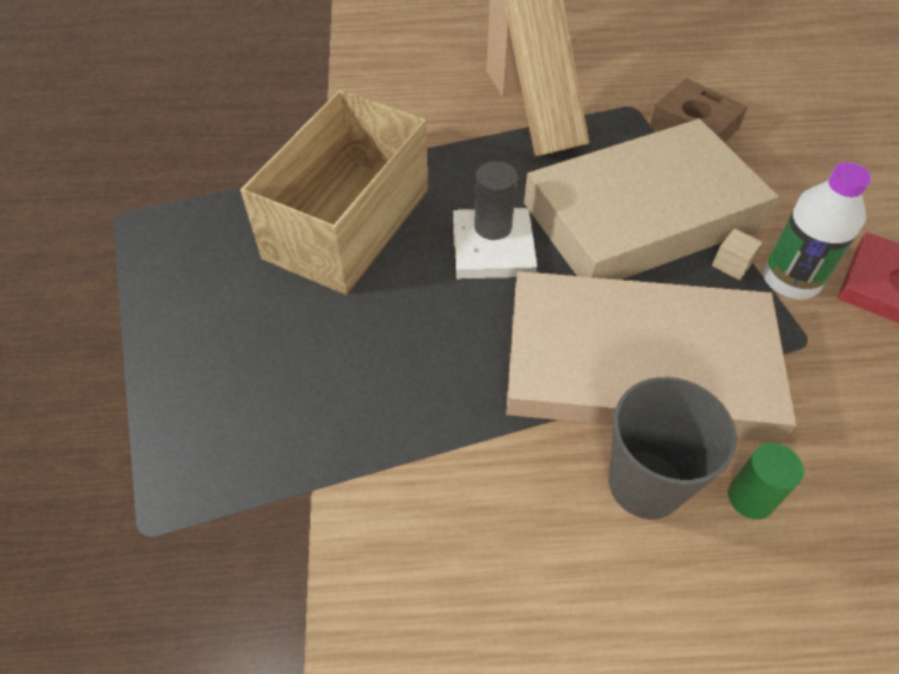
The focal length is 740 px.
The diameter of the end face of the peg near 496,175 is 1.6 inches.
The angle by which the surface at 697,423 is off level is 82 degrees.
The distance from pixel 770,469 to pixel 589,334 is 7.4 inches.
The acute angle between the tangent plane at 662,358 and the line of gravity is 90 degrees.
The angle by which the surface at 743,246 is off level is 1 degree.
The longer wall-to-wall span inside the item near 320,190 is 6.4 inches.
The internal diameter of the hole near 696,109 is 1.3 inches.
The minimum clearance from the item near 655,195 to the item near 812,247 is 1.5 inches.
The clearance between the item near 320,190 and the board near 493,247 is 1.8 inches.
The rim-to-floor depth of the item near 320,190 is 3.6 inches.
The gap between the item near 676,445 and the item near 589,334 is 0.7 inches.
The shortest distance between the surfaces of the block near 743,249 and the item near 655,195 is 0.3 inches.
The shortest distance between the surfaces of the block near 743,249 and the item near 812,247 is 0.4 inches.
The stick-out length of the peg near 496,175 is 2.7 inches.
